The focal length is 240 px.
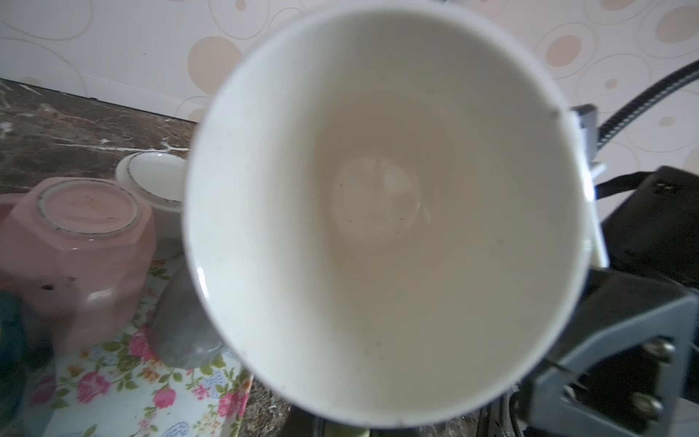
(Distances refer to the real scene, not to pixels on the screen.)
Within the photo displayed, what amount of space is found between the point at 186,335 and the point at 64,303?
0.078 m

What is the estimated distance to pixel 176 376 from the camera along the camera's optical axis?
22.1 centimetres

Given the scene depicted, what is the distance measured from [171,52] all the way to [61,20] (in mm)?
123

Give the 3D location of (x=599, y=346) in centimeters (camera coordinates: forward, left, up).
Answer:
(8.3, -8.6, -4.1)

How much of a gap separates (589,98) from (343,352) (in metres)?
0.725

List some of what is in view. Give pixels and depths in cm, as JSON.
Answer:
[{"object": "white cup", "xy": [158, 177], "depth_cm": 24.4}, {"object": "pink cup", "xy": [83, 265], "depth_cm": 14.8}]

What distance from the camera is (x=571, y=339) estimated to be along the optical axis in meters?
0.083

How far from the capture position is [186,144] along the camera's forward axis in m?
0.422

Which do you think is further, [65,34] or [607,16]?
[607,16]

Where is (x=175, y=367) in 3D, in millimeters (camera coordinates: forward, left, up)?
(224, 157, -128)

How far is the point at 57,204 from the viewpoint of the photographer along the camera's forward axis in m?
0.149

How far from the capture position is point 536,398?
0.076 meters

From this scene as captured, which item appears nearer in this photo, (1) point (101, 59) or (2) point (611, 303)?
(2) point (611, 303)

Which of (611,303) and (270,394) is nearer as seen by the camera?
(611,303)

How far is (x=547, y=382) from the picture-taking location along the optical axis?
0.252 ft

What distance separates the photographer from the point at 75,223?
0.486 feet

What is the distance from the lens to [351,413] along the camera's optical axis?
5.7 centimetres

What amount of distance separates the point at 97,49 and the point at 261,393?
498 millimetres
